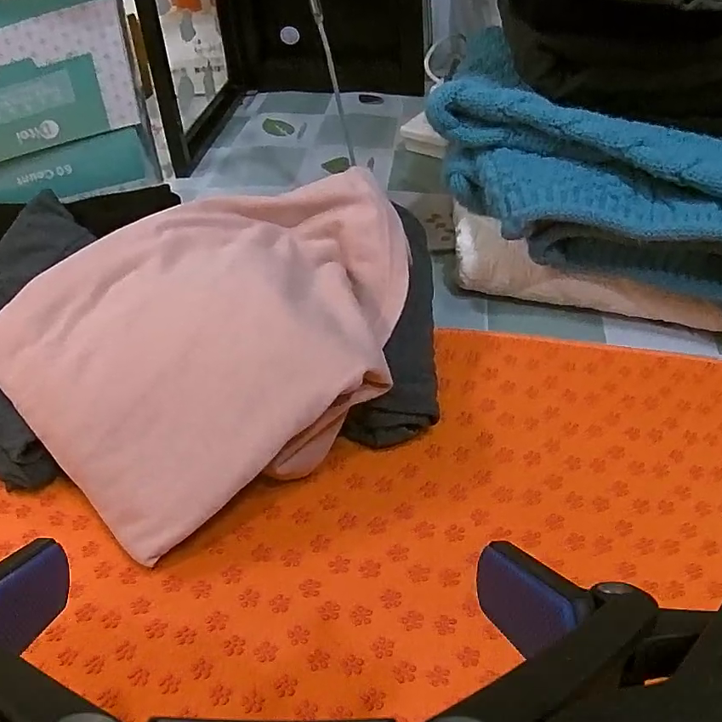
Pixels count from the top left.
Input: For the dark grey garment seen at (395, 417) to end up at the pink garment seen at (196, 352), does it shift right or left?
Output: Left
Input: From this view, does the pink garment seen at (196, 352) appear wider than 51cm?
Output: No
